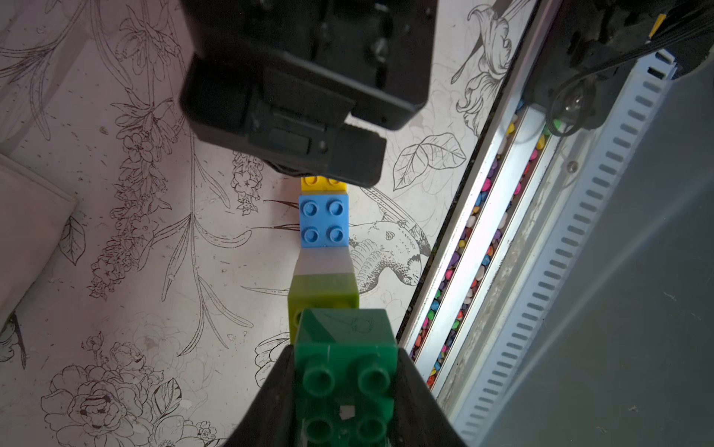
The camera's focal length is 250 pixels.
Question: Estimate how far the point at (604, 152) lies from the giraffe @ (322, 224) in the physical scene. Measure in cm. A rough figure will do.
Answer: 25 cm.

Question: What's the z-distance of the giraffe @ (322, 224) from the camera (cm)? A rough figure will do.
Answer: 16 cm.

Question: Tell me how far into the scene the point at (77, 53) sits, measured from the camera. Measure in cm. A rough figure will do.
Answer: 18 cm.

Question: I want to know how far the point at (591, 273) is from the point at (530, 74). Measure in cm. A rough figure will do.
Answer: 19 cm.

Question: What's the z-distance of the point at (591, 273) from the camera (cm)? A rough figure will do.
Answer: 24 cm.

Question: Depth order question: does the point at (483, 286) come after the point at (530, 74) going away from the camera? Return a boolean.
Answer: True

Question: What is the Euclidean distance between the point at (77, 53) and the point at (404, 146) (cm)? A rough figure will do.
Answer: 25 cm.

